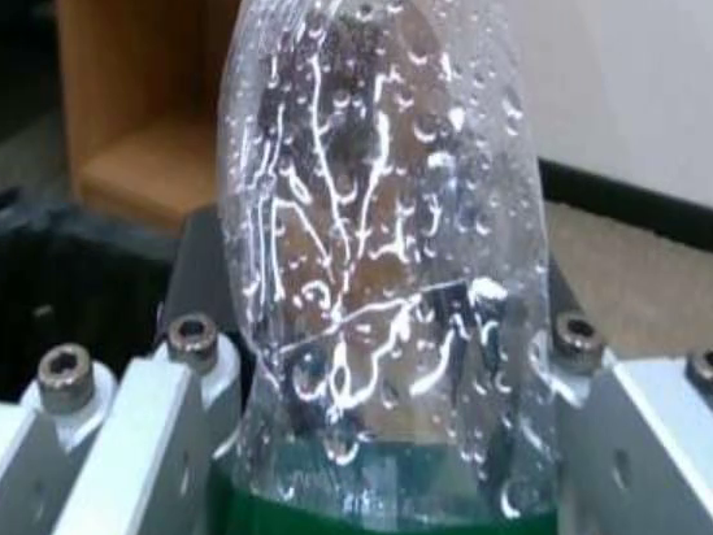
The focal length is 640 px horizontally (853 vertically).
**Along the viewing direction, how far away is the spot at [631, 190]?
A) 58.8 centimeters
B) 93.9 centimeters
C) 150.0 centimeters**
B) 93.9 centimeters

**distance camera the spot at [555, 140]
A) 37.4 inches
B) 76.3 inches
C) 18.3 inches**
A) 37.4 inches

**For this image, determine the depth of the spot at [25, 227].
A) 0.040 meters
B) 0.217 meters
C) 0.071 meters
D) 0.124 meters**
B) 0.217 meters

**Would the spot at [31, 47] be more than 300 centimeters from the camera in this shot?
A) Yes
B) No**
B) No

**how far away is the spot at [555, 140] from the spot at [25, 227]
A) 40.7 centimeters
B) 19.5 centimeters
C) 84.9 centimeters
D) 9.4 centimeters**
C) 84.9 centimeters

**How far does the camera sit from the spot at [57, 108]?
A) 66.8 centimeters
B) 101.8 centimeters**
B) 101.8 centimeters

